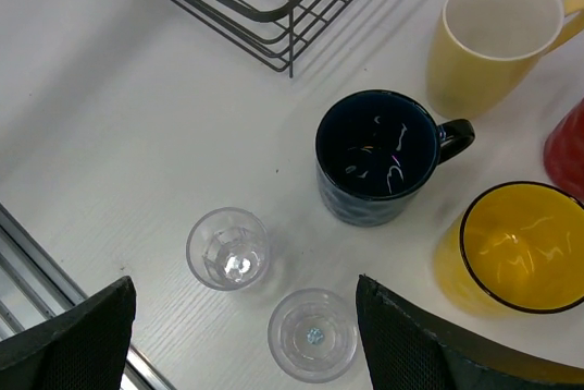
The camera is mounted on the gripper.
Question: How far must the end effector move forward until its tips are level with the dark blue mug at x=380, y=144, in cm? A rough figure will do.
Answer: 21

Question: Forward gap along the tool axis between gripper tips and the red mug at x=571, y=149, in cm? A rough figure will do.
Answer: 18

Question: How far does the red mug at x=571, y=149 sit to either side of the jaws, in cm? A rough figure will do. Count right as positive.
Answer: 25

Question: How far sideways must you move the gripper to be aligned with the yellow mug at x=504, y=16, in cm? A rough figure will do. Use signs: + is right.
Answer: 20

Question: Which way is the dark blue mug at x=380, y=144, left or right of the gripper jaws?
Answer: right

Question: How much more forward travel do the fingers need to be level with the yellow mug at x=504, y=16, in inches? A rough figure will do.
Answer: 10

